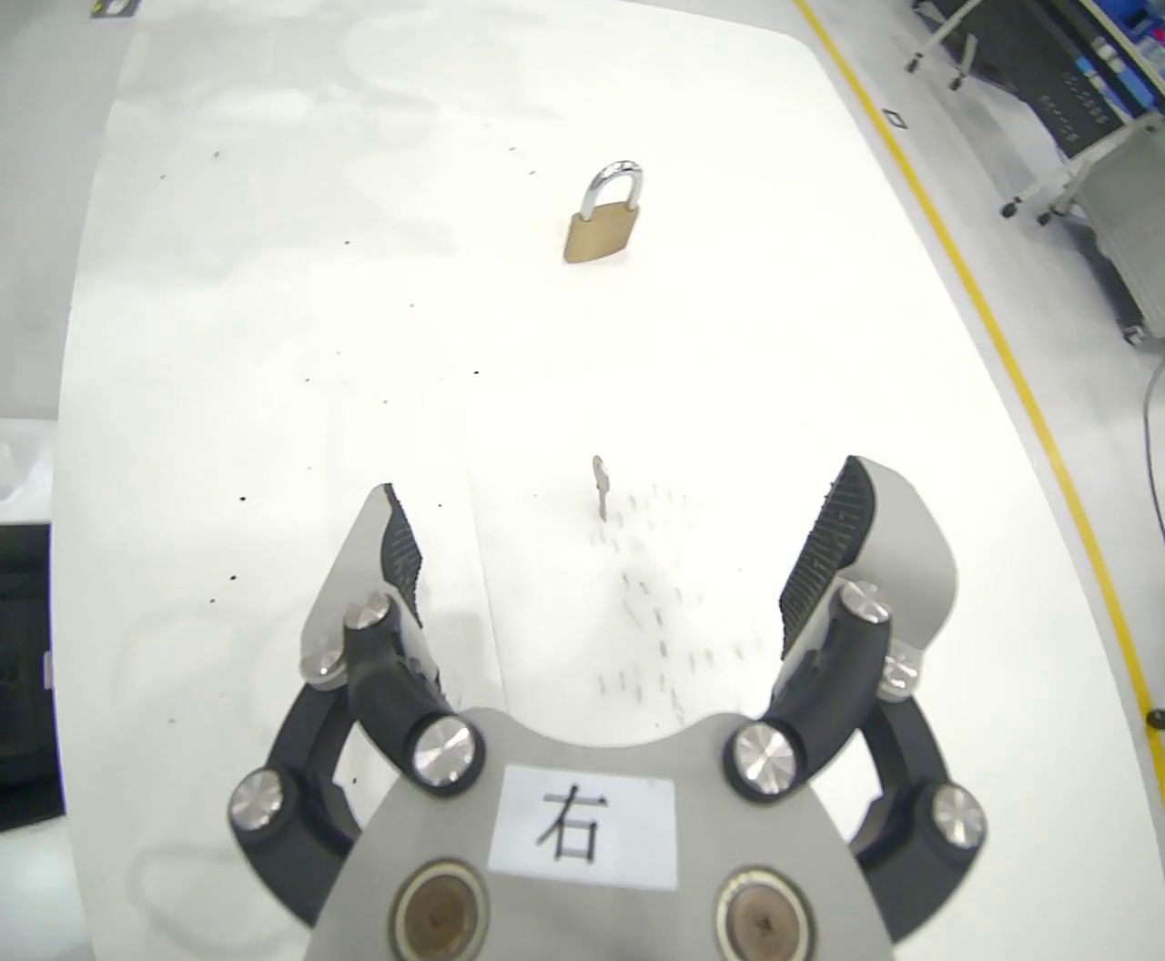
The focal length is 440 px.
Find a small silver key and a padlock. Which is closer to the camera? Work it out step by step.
Small silver key: pixel (601, 484), depth: about 22.5 cm
Padlock: pixel (601, 224), depth: about 25.3 cm
Compare the depths: 22.5 < 25.3
Closer to the camera: small silver key
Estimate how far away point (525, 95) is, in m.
0.314
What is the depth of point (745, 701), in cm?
20.7
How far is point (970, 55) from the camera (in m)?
2.032
